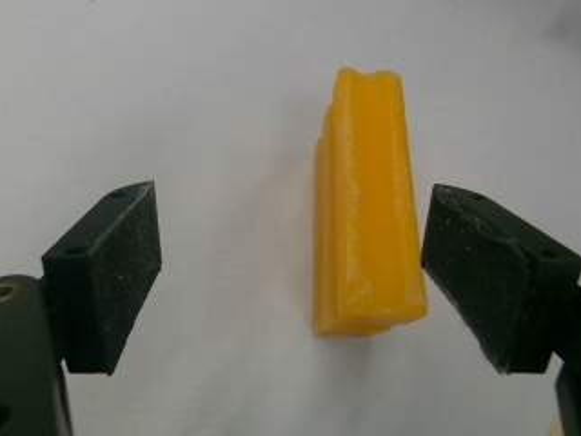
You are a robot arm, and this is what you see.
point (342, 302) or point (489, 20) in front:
point (342, 302)
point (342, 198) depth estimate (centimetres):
15.4
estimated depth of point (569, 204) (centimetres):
23.9
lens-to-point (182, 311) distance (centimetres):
19.4
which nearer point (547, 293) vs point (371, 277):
point (547, 293)
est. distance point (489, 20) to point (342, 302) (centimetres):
26.0
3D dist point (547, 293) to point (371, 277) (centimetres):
6.7
